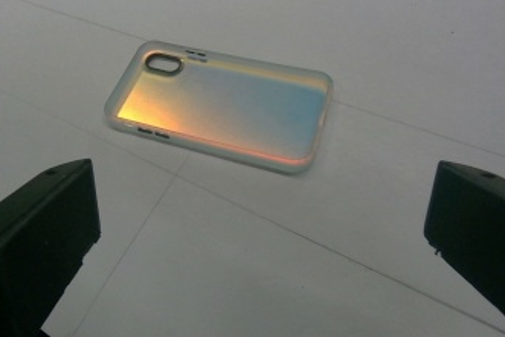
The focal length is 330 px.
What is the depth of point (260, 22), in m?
0.266
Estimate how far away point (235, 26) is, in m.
0.268
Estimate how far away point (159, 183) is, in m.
0.210
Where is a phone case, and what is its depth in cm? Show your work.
Pixel: (234, 107)
Endpoints: (120, 81), (321, 126)
Size in the image = sqrt((321 - 120)^2 + (126 - 81)^2) = 206 px
True size ≈ 15.4 cm
Distance from the camera = focal length * true size / size in the image = 330 * 15.4 / 206 = 24.7 cm
